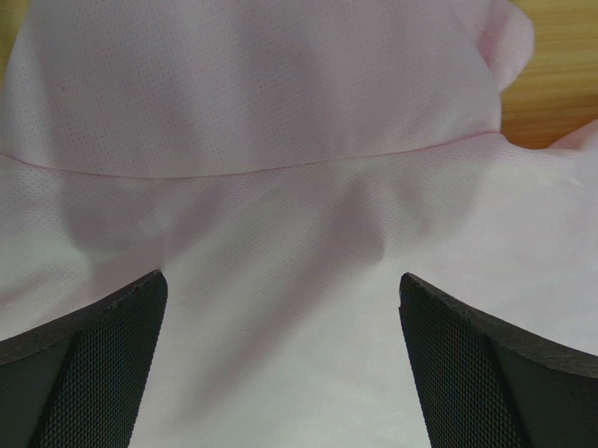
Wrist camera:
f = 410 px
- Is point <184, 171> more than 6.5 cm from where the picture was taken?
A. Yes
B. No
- A
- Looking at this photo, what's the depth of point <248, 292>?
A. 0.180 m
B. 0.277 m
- A
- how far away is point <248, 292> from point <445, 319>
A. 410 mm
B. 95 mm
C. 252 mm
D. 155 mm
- B
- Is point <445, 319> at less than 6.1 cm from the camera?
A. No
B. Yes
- A
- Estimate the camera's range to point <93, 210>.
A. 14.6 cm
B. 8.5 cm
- A
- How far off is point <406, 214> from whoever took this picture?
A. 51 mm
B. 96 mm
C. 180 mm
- C
